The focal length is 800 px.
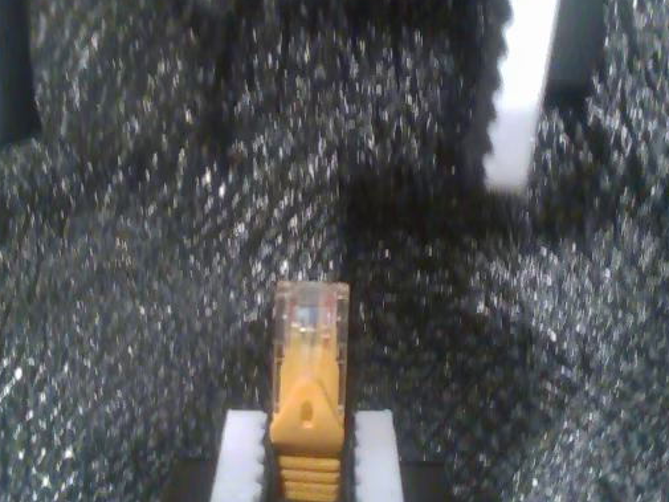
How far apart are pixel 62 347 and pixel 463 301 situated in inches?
7.47

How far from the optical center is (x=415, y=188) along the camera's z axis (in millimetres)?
368

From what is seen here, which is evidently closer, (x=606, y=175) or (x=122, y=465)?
(x=122, y=465)

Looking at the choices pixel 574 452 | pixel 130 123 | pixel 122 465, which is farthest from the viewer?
pixel 130 123

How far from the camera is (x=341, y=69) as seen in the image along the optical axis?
0.377 m

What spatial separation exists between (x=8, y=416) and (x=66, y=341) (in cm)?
4.6

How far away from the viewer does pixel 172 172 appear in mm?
384

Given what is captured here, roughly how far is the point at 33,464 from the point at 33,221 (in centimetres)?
11.6

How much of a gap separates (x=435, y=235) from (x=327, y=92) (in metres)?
0.084

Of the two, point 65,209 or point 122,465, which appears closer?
point 122,465

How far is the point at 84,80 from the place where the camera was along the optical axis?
1.296 feet

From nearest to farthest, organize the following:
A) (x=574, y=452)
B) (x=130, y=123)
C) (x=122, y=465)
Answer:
(x=122, y=465) < (x=574, y=452) < (x=130, y=123)

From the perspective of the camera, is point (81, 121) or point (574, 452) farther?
point (81, 121)

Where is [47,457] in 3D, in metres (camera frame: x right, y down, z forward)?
(-0.135, 0.097, 0.377)

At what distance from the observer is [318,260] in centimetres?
37.0

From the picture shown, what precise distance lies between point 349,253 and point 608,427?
0.437ft

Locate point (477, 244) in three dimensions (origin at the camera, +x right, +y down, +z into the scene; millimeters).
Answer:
(64, -3, 362)

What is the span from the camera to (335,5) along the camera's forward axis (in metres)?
0.380

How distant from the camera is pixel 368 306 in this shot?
0.365m

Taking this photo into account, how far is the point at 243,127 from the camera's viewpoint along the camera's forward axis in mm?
382

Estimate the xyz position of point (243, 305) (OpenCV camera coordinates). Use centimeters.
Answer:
(-4.2, 2.5, 37.2)

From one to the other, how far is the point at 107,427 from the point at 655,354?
245 mm

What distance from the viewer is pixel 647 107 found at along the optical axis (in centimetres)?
35.8
